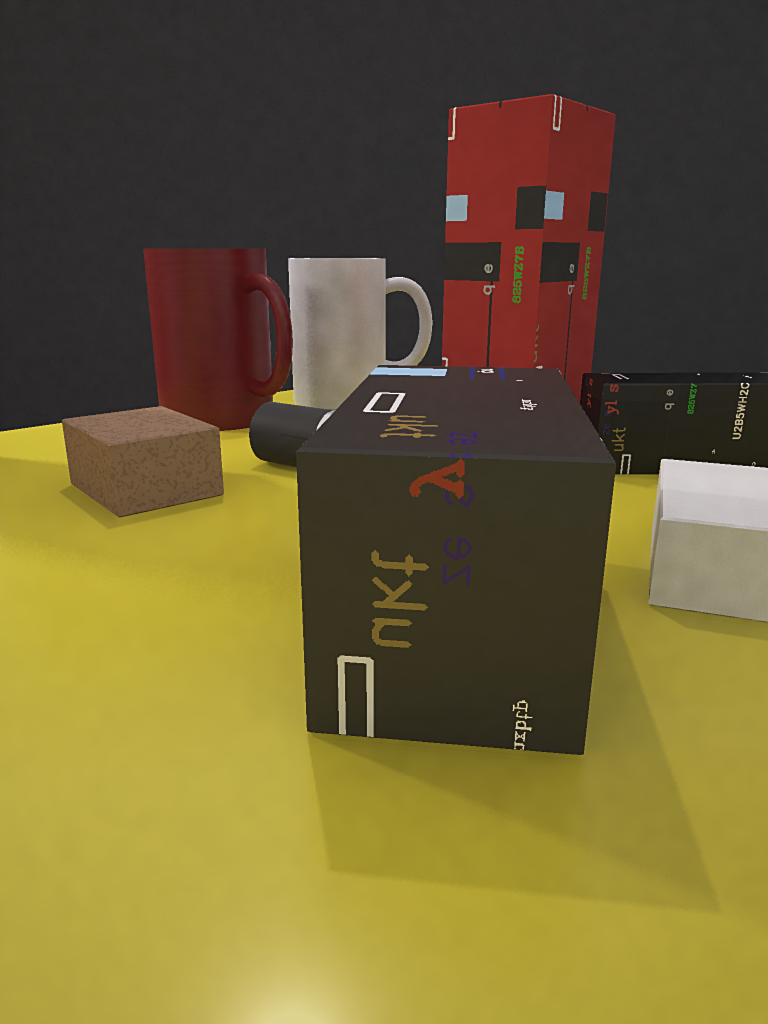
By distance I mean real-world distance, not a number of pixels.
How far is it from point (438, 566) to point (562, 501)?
3.0 centimetres

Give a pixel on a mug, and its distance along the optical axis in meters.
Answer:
[344, 325], 0.526 meters

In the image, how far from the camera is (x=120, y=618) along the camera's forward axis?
0.771ft

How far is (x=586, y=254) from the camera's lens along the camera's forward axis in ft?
1.39

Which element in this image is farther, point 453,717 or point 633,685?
point 633,685

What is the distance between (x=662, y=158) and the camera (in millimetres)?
3114

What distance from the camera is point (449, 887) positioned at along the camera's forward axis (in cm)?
13.6

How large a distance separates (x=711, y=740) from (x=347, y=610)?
9.4 centimetres

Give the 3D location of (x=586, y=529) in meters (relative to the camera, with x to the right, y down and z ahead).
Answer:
(0.042, 0.004, 0.153)

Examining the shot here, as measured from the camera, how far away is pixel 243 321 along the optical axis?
46.5cm

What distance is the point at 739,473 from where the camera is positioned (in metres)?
0.28

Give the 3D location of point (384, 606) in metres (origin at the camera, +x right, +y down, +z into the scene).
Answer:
(0.000, 0.021, 0.165)

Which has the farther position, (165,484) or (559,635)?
(165,484)

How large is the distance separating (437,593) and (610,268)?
3.40m

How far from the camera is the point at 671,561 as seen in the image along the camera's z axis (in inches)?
9.31

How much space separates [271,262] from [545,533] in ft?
9.92

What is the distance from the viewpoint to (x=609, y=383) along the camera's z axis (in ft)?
1.22
